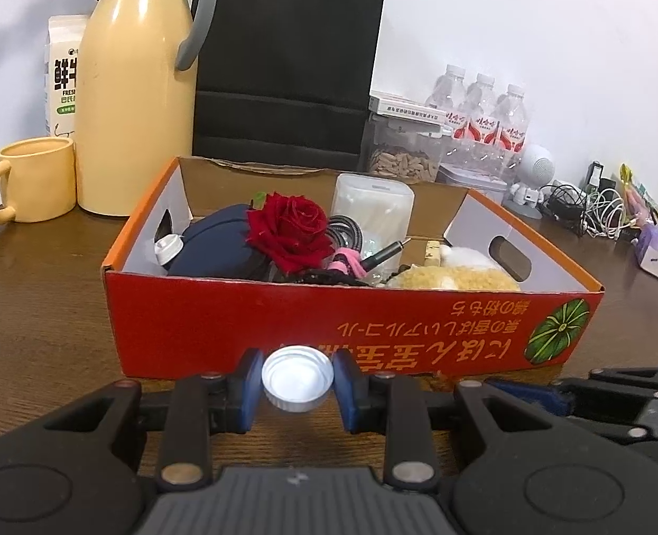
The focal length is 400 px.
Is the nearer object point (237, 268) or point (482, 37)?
point (237, 268)

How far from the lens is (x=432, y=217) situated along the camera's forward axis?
0.440 metres

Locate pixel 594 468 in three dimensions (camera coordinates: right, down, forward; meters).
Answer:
(0.050, 0.037, 0.054)

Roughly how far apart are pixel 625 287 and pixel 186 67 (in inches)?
24.67

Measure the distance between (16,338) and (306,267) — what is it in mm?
200

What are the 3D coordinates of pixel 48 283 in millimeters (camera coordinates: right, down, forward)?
(-220, 13, 255)

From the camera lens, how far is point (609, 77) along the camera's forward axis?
624mm

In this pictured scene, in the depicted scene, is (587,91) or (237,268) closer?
(237,268)

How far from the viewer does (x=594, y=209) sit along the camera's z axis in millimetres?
671

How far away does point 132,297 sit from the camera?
169mm

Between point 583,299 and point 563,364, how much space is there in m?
0.071

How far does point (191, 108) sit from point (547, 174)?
1.996 feet

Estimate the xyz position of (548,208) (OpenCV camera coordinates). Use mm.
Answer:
(435, -113, 689)

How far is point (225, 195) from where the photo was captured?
0.381 metres

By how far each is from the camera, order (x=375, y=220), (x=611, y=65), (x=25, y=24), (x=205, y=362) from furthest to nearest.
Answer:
1. (x=611, y=65)
2. (x=25, y=24)
3. (x=375, y=220)
4. (x=205, y=362)

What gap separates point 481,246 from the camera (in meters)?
0.394

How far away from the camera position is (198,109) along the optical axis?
471mm

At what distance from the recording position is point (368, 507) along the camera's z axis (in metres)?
0.053

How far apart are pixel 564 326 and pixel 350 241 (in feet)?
0.549

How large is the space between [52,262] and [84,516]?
317 mm

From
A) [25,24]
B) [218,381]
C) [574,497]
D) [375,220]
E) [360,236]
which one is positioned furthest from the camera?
[25,24]

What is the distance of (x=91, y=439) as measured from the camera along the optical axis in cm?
6.2

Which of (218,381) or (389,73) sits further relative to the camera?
(389,73)
